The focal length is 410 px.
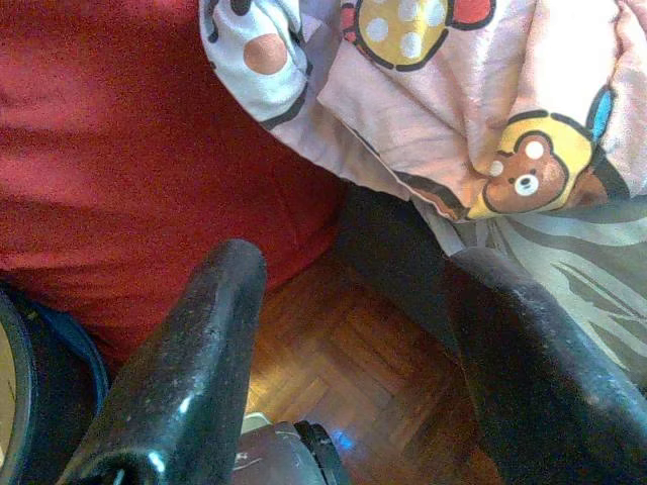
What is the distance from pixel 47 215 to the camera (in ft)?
0.954

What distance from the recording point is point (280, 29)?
0.246 m

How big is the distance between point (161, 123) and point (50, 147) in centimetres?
7.1

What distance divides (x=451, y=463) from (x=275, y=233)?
1.280 ft

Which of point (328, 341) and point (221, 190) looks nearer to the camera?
point (221, 190)

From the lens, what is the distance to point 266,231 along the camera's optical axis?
0.471 meters

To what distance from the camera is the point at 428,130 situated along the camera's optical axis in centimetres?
25.6

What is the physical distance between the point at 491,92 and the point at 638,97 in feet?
0.240

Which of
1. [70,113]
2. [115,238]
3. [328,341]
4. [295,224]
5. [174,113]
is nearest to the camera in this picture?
[70,113]

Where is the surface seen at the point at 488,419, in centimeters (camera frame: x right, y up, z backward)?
(3.3, -3.5, -7.9)

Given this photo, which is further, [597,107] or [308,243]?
[308,243]

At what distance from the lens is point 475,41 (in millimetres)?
230

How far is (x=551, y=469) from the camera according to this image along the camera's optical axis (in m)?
0.060

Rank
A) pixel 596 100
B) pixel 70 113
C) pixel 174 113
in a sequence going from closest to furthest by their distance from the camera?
pixel 596 100 → pixel 70 113 → pixel 174 113

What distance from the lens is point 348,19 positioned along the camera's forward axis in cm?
25.6

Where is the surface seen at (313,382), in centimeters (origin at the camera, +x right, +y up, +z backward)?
(-1.3, -19.9, -56.9)

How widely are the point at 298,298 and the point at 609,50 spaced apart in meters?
0.483

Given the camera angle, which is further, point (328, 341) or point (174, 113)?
point (328, 341)

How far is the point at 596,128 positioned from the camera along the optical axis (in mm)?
214

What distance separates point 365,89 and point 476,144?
0.079m

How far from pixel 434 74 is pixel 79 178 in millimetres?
248

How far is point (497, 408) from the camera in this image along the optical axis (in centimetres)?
7.5

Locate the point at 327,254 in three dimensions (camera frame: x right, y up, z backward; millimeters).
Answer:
(6, -20, -638)
